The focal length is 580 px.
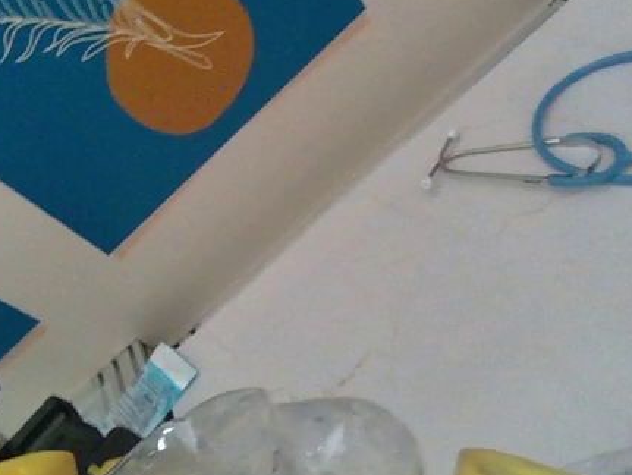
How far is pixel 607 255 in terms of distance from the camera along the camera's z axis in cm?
50.5

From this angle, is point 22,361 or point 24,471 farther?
point 22,361

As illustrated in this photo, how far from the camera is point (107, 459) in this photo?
22.4cm

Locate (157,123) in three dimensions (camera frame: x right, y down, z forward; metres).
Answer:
(-0.173, -0.124, 0.622)

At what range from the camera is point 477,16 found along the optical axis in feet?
2.429

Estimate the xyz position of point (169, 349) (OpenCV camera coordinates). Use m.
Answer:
(-0.185, 0.141, 0.707)

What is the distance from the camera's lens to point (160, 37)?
0.578 m

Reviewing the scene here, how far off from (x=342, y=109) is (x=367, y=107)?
0.036 metres

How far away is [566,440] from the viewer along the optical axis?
0.441m

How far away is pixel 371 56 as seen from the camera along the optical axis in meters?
0.702

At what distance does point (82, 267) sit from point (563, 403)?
52.6 centimetres

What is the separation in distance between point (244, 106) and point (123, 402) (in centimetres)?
38.7

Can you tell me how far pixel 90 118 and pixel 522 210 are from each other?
44.1cm

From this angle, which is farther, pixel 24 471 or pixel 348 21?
pixel 348 21

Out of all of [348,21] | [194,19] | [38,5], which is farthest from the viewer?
[348,21]

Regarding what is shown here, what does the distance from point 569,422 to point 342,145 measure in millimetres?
429

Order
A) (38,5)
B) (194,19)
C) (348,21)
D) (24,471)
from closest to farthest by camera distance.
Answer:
(24,471), (38,5), (194,19), (348,21)

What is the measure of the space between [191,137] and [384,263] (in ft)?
0.843

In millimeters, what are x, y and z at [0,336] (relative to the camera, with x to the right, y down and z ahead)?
(-388, 121, 667)

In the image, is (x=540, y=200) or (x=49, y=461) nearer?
(x=49, y=461)

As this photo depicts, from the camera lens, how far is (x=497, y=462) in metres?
0.087

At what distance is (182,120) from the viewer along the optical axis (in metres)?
0.633

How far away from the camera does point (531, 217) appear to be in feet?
1.845
